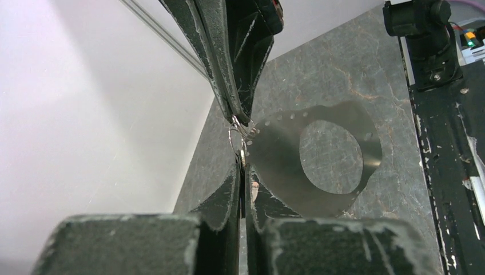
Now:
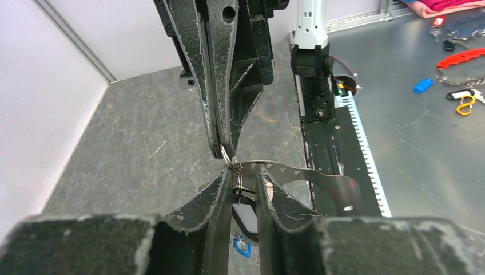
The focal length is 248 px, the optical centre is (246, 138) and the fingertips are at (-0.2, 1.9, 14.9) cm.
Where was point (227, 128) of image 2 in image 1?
[236, 99]
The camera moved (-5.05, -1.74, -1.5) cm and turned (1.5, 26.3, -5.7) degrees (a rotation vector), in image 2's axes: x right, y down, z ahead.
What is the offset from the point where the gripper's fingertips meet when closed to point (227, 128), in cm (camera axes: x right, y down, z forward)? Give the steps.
Match in image 1: (236, 99)
Lens distortion: small
With the camera's turn undone = (236, 99) rotated by (-1.5, -26.3, 5.7) degrees = (116, 94)
Parallax in x = 116 − 227 = -111 px
Pixels from centre = 116 − 246 = -130 px
Depth = (focal length × move right − pixels from centre × move ahead) ÷ parallax = (248 × (-5.05) − (-130) × (-1.5)) ÷ (-111) = (-1252.4 − 195) ÷ (-111) = -1447.4 ÷ (-111) = 13.0 cm
Right of the camera = (x − centre x) × depth ÷ focal length = (227 − 246) × 13.0 ÷ 248 = -1.0 cm
Down from the camera = (y − centre y) × depth ÷ focal length = (128 − 138) × 13.0 ÷ 248 = -0.5 cm
From the fingertips = (right, down, depth) − fingertips = (-1.0, -0.5, 13.0) − (-0.2, 1.9, 14.9) = (-0.8, -2.4, -1.9) cm
If I closed now, would that point be between the fingertips? no
